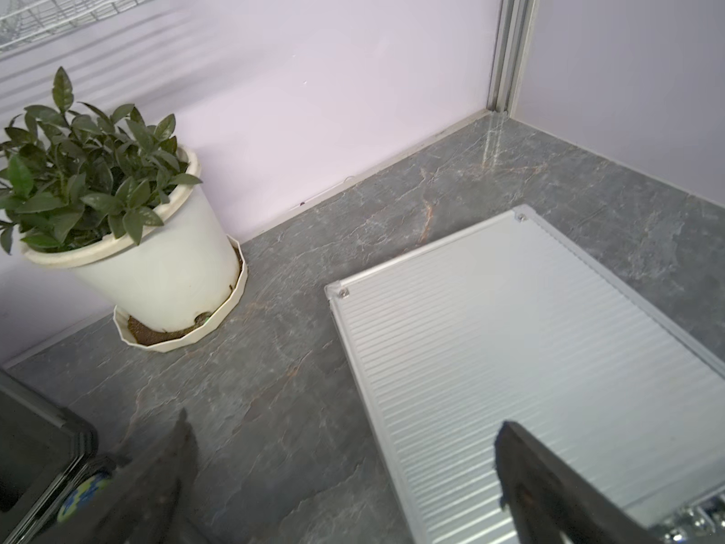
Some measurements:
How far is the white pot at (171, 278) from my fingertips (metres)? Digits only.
0.266

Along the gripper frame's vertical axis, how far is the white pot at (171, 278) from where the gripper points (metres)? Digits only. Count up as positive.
-0.056

